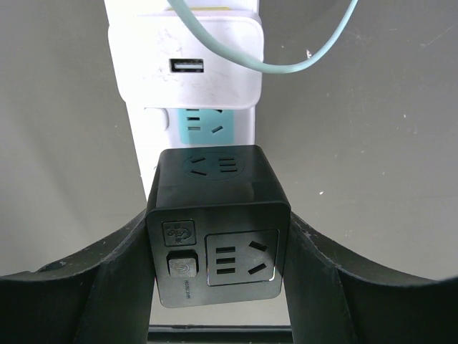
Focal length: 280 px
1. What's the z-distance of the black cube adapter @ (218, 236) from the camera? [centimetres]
From the lens, the black cube adapter @ (218, 236) is about 11.4 centimetres away.
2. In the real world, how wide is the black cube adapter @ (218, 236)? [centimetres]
The black cube adapter @ (218, 236) measures 5.6 centimetres across.
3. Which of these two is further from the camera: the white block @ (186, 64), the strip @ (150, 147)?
Between the strip @ (150, 147) and the white block @ (186, 64), the one that lies farther from the camera is the strip.
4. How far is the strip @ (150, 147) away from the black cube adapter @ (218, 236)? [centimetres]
The 3D distance between the strip @ (150, 147) and the black cube adapter @ (218, 236) comes to 9.6 centimetres.
